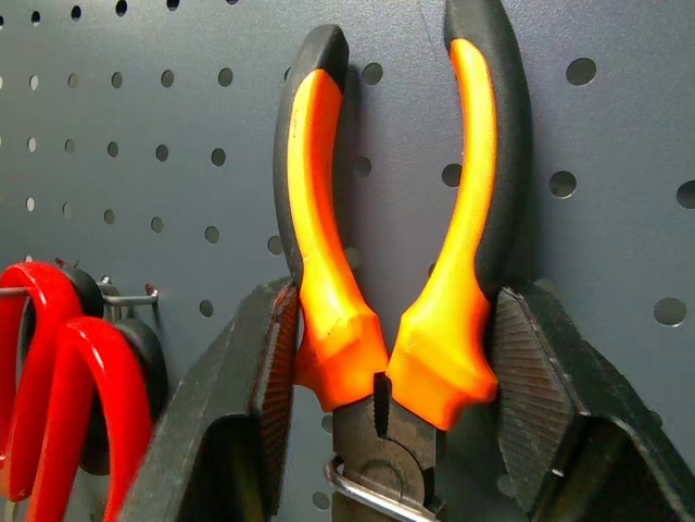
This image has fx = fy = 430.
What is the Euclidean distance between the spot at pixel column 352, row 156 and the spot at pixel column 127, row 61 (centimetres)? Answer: 9.1 cm
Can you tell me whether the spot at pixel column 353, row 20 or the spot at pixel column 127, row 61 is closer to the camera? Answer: the spot at pixel column 353, row 20
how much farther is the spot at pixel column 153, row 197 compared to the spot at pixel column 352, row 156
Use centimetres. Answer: 3.0 cm
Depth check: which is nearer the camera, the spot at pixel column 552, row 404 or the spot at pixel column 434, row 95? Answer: the spot at pixel column 552, row 404
